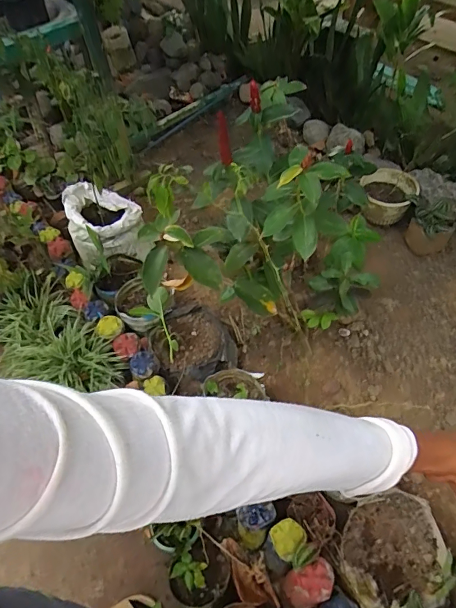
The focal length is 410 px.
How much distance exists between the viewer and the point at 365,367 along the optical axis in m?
1.43

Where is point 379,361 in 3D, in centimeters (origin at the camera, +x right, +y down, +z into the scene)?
(53.4, 20.2, 145.2)

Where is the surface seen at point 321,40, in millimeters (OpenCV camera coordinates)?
(445, -1252, 1965)

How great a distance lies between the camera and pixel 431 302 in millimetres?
1579

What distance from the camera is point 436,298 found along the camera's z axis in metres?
1.58

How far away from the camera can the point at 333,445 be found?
0.29 meters

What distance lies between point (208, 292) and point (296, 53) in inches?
52.88

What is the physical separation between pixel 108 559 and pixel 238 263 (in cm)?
91.2

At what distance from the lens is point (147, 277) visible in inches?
35.14

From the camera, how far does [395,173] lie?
5.820ft

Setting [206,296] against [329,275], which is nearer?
[329,275]

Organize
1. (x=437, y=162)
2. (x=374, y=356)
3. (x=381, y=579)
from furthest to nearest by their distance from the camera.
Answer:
(x=437, y=162) > (x=374, y=356) > (x=381, y=579)

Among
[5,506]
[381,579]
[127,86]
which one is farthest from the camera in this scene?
[127,86]

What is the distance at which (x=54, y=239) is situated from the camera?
5.458 feet

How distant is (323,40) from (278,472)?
87.02 inches

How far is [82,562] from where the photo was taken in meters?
1.17

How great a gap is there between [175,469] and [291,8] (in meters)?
2.16

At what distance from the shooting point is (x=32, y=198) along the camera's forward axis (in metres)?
1.92

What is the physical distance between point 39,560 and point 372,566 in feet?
3.01

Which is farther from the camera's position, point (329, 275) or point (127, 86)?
point (127, 86)

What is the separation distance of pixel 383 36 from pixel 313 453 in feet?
6.80

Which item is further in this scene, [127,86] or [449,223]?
[127,86]

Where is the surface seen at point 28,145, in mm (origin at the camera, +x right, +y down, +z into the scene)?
(-1114, -882, 2304)
